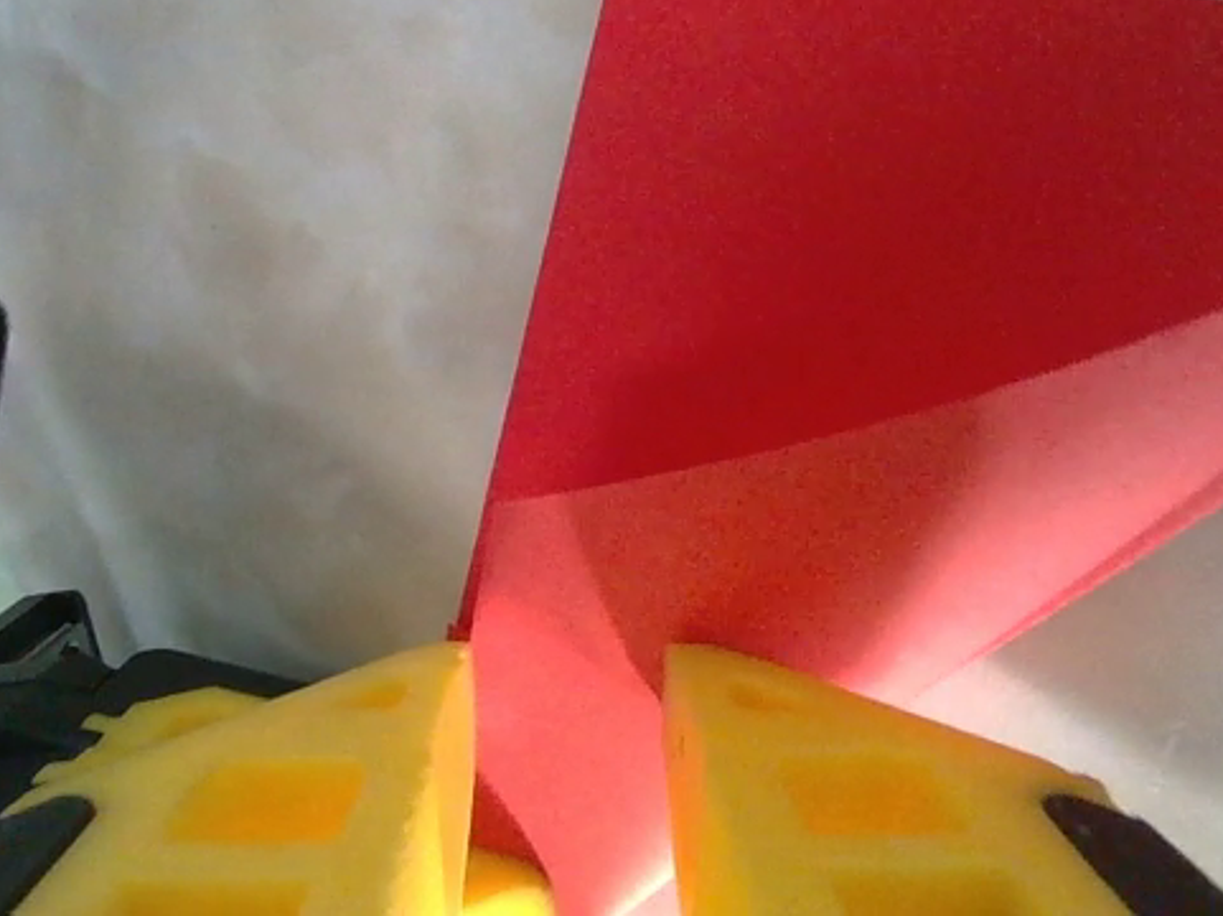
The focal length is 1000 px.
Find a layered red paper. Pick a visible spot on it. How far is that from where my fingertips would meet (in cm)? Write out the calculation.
Where the fingertips would meet: at (571, 694), depth ≈ 9.3 cm
Layered red paper: at (962, 255), depth ≈ 9.0 cm
Ahead = object depth − fingertip depth = 9.0 − 9.3 = -0.3 cm
Right of the fingertips ≈ 3.5 cm
Down from the fingertips ≈ -4.1 cm
Straight-line distance = √(ahead² + right² + down²) = √((-0.3)² + 3.5² + (-4.1)²) = 5.4 cm
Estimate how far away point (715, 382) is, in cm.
10.4
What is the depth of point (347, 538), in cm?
15.0
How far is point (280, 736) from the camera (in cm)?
7.2
